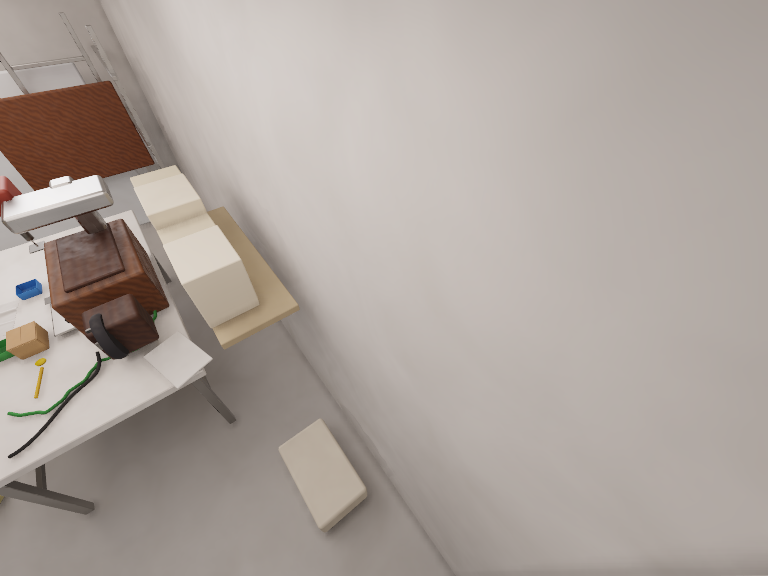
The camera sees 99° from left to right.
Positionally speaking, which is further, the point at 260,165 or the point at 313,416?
the point at 313,416

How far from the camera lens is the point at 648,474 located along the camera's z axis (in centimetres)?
41.2

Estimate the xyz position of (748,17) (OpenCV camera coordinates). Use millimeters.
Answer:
(219, -162, 198)

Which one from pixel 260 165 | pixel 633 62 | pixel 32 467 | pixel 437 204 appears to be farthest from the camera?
pixel 32 467

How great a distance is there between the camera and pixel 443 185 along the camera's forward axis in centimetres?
47.1

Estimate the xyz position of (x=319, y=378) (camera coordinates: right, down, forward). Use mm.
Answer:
(-472, 662, 2411)

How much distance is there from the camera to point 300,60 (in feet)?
2.06

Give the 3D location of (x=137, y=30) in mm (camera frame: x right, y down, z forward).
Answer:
(-1439, -1503, 1923)

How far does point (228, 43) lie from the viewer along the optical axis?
882 millimetres

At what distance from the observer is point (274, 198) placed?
1.21m

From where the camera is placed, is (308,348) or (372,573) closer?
(372,573)

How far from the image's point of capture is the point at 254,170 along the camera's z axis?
1.25 m

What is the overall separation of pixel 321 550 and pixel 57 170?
3656 millimetres

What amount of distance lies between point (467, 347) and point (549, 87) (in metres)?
0.43

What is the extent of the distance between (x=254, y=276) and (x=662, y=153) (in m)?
1.57

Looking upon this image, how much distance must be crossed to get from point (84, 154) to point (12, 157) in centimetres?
45.1

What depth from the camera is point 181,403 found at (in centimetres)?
227.6

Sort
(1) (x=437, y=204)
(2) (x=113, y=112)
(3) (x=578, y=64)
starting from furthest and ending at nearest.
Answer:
(2) (x=113, y=112)
(1) (x=437, y=204)
(3) (x=578, y=64)

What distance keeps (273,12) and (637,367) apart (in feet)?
2.71

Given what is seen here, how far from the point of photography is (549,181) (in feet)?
1.12

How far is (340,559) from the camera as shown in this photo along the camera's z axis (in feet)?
5.68

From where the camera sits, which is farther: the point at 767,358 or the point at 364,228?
the point at 364,228

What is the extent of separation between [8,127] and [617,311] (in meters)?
4.07
